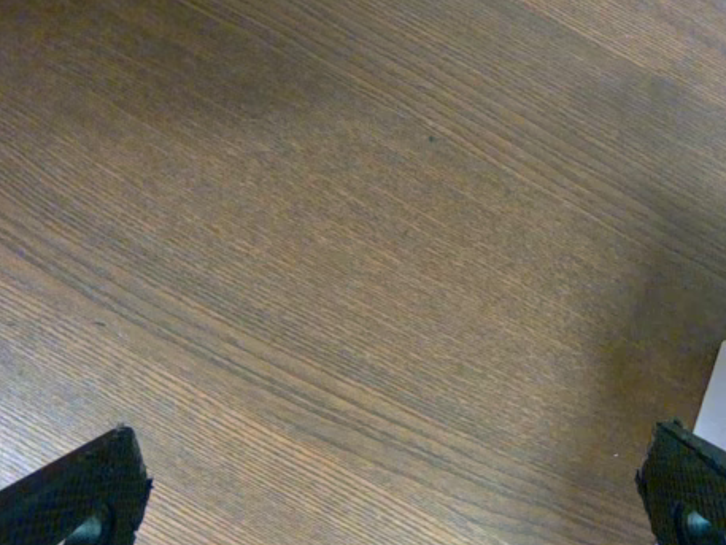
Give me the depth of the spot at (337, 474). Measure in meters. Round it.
0.25 meters
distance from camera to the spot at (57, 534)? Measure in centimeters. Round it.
7 centimeters
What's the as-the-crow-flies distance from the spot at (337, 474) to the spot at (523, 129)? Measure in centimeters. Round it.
21 centimeters
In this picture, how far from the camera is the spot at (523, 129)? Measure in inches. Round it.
11 inches
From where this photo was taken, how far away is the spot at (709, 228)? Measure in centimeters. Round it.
28 centimeters
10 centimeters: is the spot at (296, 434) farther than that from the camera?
yep
